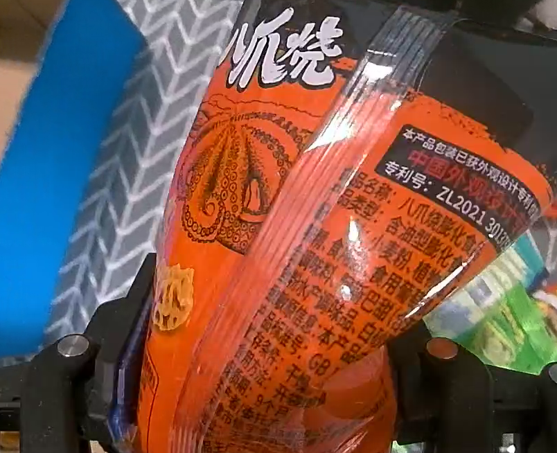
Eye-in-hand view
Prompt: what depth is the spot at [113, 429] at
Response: In camera coordinates, the spot at [113, 429] has a depth of 6.9 cm.

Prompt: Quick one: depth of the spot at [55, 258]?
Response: Measured from the camera, the spot at [55, 258] is 32.0 cm away.

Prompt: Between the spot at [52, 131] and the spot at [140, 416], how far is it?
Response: As the crow flies, the spot at [140, 416] to the spot at [52, 131] is 25.9 cm.

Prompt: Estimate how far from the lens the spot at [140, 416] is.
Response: The spot at [140, 416] has a depth from the camera of 7.6 cm.

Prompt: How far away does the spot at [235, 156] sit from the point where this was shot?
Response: Relative to the camera, the spot at [235, 156] sits at a depth of 7.1 cm.

